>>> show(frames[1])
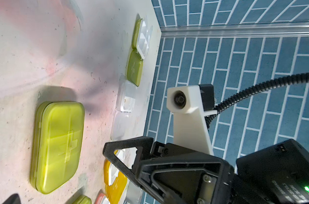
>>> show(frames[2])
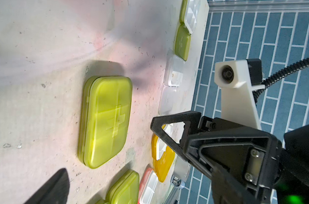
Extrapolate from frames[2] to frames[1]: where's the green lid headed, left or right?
left
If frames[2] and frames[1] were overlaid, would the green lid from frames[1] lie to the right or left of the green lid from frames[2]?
left
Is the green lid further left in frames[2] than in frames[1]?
no
